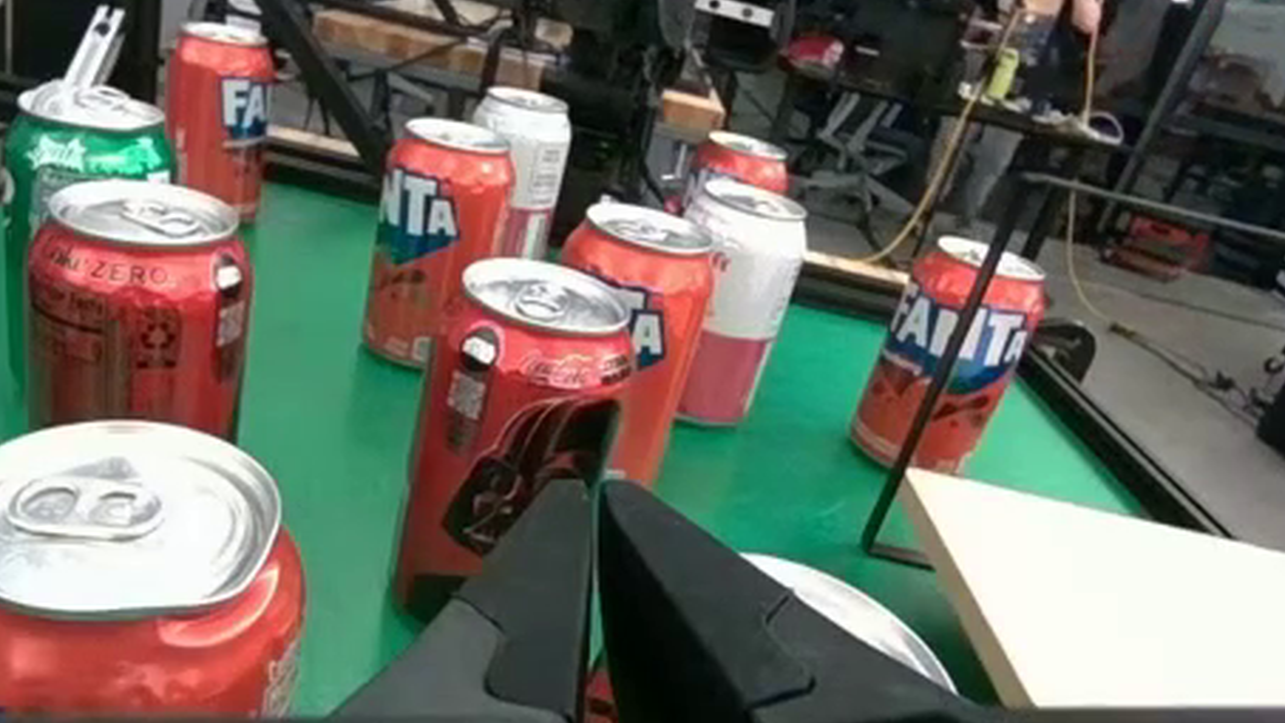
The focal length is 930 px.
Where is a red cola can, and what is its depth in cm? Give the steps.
Pixel: (140, 265)
Edge pixels: (30, 299), (248, 315)
Size in the image = √((248 - 30)² + (315 - 299)²) = 219 px
True size ≈ 6.1 cm
Depth = focal length × true size / size in the image = 930 × 6.1 / 219 = 25.9 cm
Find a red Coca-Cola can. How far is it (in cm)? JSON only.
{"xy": [531, 364], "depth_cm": 27.0}
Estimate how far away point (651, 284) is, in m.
0.373
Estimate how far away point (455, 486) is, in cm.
29.3
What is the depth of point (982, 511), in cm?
41.3
